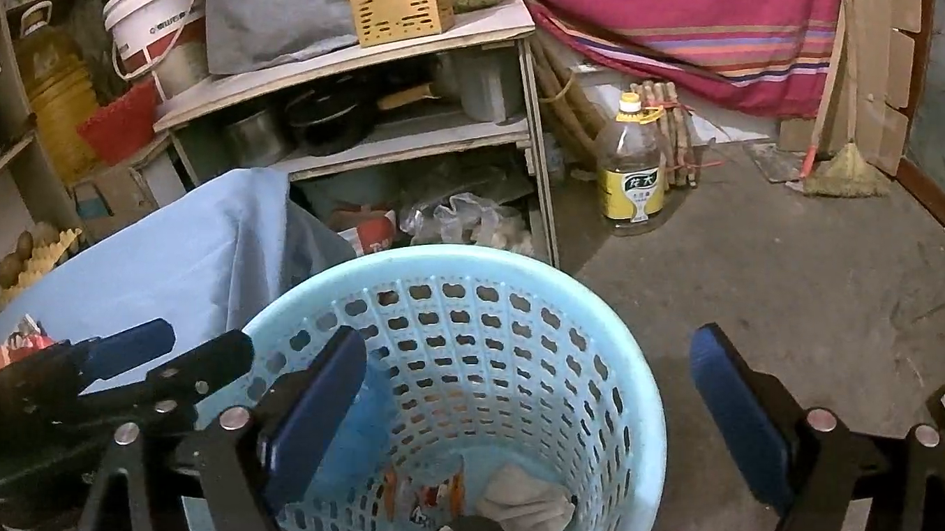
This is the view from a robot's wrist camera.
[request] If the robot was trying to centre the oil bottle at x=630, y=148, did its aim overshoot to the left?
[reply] yes
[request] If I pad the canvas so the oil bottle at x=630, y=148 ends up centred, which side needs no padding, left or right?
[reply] left
